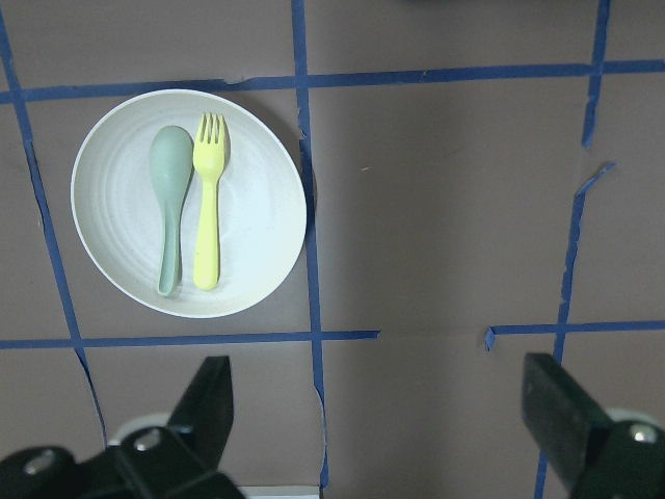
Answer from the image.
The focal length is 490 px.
Operator: What distance is the plate near (261, 213) from the camera at? A rough figure will do. Not visible? Then just say "N/A".
Robot: 0.44 metres
Operator: Depth reading at the fork? A rough figure will do. Not visible? Then just say "N/A".
Robot: 0.42 metres
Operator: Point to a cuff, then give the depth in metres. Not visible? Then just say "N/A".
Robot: N/A
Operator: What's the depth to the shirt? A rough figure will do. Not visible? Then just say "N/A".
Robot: N/A
Operator: How far from the camera would you say the spoon is? A rough figure will do. Not visible? Then just say "N/A".
Robot: 0.42 metres
